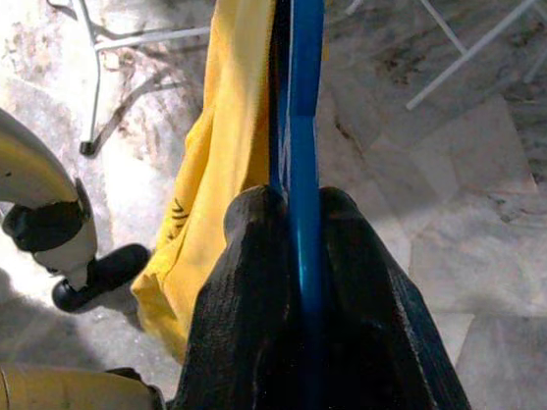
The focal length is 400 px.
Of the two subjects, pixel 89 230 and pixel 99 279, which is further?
pixel 99 279

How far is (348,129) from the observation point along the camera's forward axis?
101.3 centimetres

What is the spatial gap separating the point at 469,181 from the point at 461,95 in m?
0.283

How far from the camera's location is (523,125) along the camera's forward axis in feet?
3.522

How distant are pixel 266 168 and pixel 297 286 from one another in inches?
1.93

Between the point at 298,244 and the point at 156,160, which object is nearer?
the point at 298,244

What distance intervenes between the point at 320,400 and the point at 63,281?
75.9 cm

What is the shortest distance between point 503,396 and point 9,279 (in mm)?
974

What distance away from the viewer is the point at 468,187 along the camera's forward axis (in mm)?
969

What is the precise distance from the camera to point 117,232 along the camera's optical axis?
82.2cm

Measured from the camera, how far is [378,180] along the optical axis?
95.3cm

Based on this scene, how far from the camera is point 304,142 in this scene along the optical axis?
7.5 cm

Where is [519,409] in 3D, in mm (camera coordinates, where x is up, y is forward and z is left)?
(-382, 756, -457)

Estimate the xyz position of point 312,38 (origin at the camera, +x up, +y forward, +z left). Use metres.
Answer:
(0.030, 0.073, -0.007)

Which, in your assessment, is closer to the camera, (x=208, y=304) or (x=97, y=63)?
(x=208, y=304)

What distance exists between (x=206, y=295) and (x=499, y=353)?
912 mm

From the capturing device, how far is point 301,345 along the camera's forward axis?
6.4cm

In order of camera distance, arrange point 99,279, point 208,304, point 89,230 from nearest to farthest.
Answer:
point 208,304 < point 89,230 < point 99,279

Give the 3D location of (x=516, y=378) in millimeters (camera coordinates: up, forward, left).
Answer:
(-335, 781, -468)

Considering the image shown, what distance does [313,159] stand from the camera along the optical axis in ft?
0.245

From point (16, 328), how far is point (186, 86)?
0.657 m

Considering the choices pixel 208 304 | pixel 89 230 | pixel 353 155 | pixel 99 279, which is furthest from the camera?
pixel 353 155

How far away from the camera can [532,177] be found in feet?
3.279
